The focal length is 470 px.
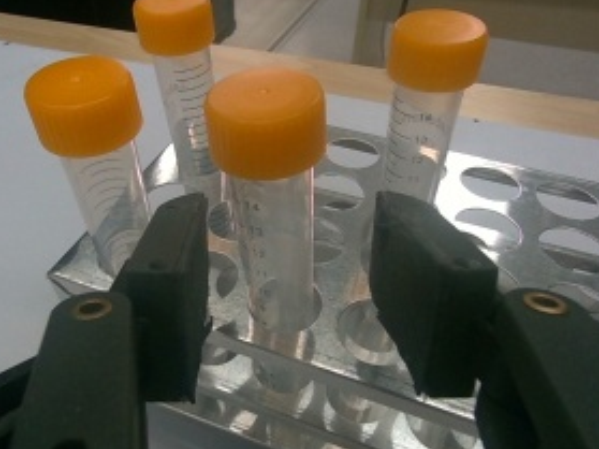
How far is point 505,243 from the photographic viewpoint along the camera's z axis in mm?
138

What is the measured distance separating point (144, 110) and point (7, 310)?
0.176 meters

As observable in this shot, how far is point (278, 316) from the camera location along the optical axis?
110mm

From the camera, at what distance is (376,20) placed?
1443mm

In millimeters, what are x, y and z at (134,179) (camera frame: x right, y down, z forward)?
(-37, -10, 102)

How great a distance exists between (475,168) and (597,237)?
4.1cm

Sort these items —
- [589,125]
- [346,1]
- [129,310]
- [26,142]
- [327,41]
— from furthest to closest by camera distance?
1. [346,1]
2. [327,41]
3. [589,125]
4. [26,142]
5. [129,310]

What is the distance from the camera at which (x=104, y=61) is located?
9.2 centimetres

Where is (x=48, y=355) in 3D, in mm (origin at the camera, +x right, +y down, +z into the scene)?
(-33, 17, 58)

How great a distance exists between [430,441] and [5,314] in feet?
0.596

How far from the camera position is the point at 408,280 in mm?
85

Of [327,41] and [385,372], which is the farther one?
[327,41]

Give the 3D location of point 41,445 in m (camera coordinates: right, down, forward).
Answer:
(-0.027, 0.023, 0.045)

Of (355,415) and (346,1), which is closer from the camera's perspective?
(355,415)

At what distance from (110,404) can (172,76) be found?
101 mm

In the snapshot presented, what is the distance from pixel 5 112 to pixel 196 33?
0.873ft

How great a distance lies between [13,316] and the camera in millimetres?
194

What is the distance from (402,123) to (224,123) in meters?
0.060

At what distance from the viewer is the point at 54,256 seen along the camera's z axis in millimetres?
220

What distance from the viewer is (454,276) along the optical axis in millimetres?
74

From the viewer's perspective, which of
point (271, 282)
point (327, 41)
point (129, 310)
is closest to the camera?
point (129, 310)

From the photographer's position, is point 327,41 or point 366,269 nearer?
point 366,269

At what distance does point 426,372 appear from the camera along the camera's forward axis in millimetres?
81
